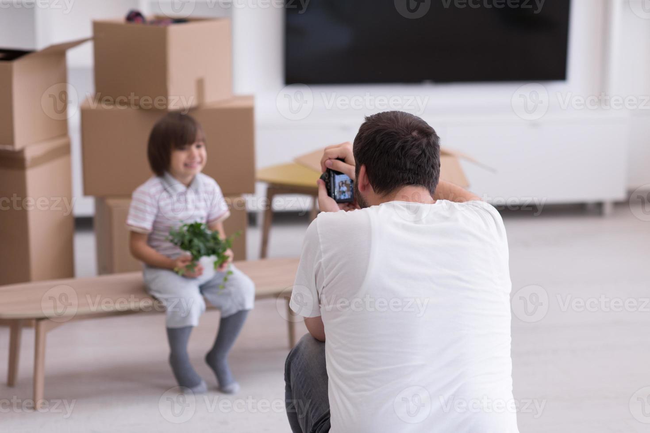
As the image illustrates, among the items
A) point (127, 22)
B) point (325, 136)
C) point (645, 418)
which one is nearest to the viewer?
point (645, 418)

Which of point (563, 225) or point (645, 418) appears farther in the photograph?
point (563, 225)

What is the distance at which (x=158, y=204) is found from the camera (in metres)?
2.50

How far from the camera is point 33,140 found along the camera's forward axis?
2844 mm

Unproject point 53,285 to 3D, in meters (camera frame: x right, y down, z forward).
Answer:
(-0.88, 0.22, 2.47)

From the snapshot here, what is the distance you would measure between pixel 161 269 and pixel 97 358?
52 centimetres

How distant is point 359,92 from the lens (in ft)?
15.4

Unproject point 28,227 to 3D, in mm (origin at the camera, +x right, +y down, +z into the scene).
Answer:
(-1094, 42, 2832)

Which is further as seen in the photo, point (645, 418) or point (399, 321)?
point (645, 418)

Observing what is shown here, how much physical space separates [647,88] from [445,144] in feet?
4.87

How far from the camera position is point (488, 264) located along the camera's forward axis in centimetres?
136

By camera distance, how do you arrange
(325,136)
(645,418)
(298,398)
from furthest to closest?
1. (325,136)
2. (645,418)
3. (298,398)

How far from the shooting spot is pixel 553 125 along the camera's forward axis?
178 inches

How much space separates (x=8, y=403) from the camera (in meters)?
2.38

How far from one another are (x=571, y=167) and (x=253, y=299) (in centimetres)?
277

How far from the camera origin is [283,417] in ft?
7.61

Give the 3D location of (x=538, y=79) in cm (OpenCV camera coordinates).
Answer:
(134, -86, 479)

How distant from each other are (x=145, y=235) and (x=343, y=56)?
2.40 metres

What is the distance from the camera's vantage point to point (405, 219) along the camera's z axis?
136 centimetres

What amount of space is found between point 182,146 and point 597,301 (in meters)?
1.91

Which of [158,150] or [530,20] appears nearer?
[158,150]

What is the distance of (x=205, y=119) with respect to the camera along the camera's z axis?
297 centimetres

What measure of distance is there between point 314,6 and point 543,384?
2.73 meters
